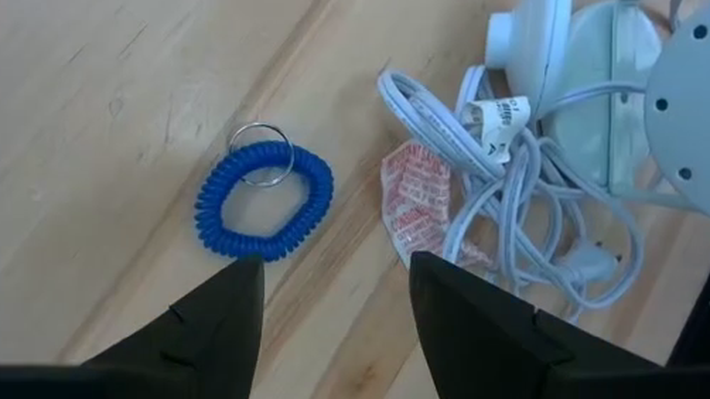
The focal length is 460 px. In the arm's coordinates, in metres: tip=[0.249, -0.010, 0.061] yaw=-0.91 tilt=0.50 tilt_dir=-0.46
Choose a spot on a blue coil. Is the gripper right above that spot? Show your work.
Blue coil: pixel (265, 154)
Going straight down, the gripper lands at: (242, 214)
Error right in the picture ≈ 0.007 m
Error up in the picture ≈ 0.024 m
Picture right, in the arm's axes = (cos(yaw), sin(yaw)) = (cos(-0.91), sin(-0.91)) = (0.614, -0.790)
Picture up, in the arm's axes = (-sin(yaw), cos(yaw)) = (0.790, 0.614)
Move = error right × picture right + error up × picture up = 0.007 × (0.614, -0.790) + 0.024 × (0.790, 0.614) = (0.023, 0.009) m
Goal = tip + move = (0.249, -0.010) + (0.023, 0.009) = (0.272, -0.001) m
Distance to move = √(0.023² + 0.009²) = 0.025 m
Lined up (within 0.02 m)? 0.025 ≥ 0.02, so no
